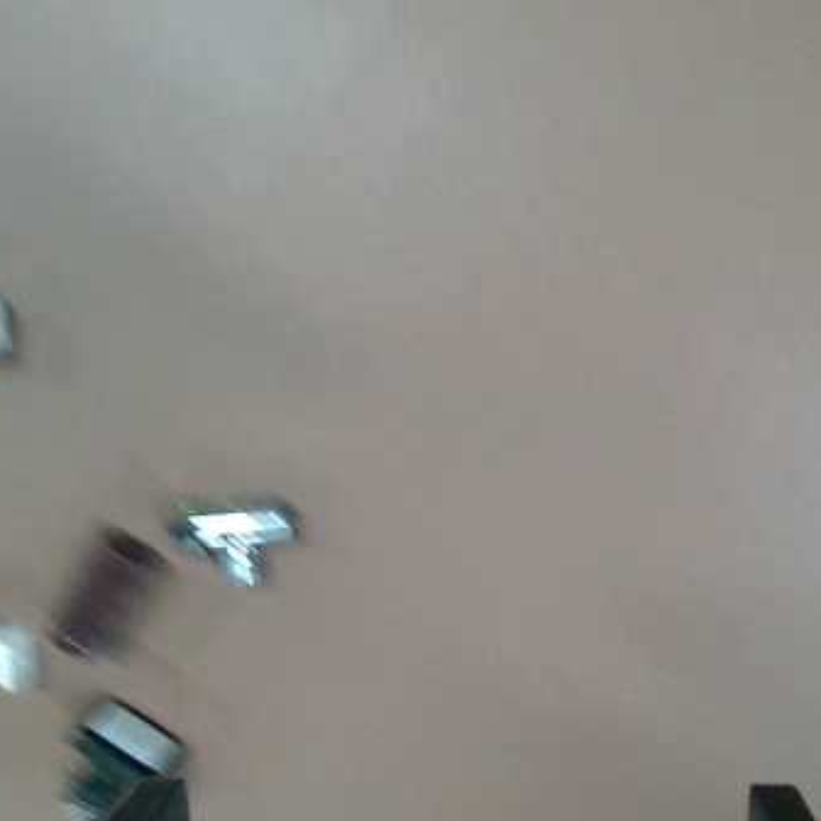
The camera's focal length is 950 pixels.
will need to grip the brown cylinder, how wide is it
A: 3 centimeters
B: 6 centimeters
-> A
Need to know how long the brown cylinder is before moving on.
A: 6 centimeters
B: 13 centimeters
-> A
